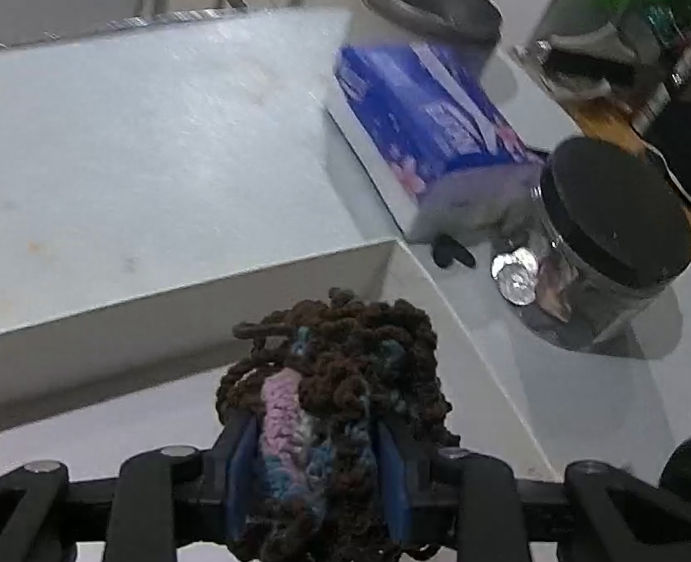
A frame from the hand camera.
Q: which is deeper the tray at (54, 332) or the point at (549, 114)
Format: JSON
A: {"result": "point at (549, 114)"}
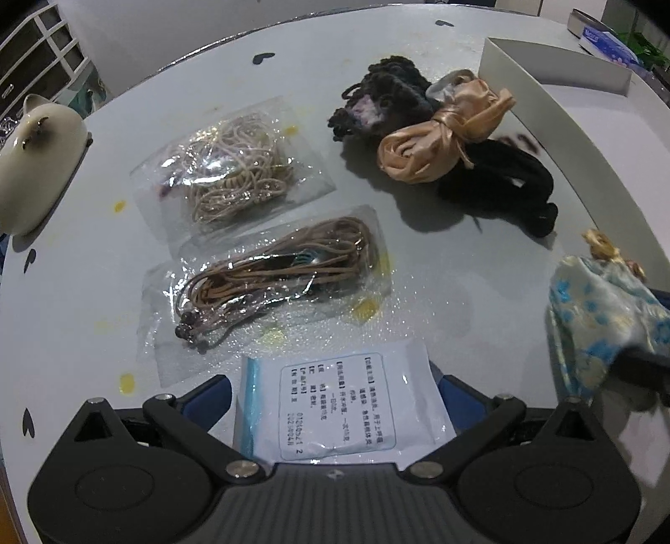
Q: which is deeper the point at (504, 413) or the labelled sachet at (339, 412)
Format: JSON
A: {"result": "labelled sachet at (339, 412)"}
